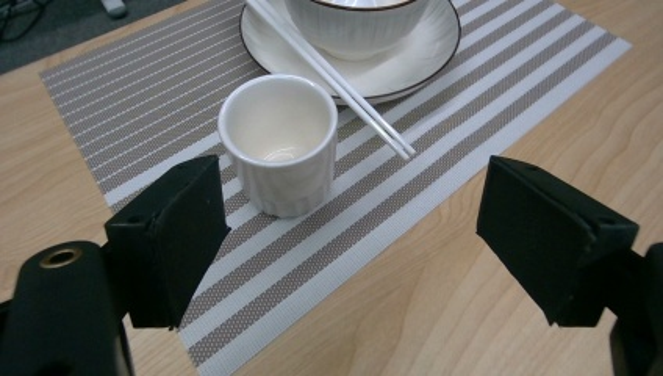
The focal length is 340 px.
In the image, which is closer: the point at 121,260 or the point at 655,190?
the point at 121,260

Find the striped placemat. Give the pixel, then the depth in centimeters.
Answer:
[141, 86], 28.6 centimeters

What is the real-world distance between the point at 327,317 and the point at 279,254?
4.9 centimetres

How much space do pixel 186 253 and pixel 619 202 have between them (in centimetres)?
28.6

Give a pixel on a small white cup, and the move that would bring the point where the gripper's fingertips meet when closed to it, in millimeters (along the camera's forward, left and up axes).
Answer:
(279, 141), offset (134, 42, 28)

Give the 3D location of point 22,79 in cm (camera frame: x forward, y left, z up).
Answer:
(29.0, 26.6, 9.4)

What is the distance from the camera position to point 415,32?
0.300 metres

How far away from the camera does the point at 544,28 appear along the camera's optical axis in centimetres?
32.9

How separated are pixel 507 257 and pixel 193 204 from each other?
3.28 inches

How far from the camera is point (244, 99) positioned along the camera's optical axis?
0.650ft

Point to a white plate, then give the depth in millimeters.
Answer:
[422, 58], 288 millimeters

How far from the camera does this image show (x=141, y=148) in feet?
0.840

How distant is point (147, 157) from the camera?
252 mm

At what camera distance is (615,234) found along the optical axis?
0.066m

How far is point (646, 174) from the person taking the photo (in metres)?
0.250

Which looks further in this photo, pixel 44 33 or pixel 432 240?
pixel 44 33

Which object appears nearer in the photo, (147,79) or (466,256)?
(466,256)

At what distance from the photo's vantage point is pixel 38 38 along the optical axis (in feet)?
4.303

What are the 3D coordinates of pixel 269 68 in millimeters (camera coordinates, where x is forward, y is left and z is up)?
(274, 50, 97)

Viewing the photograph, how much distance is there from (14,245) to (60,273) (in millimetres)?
223
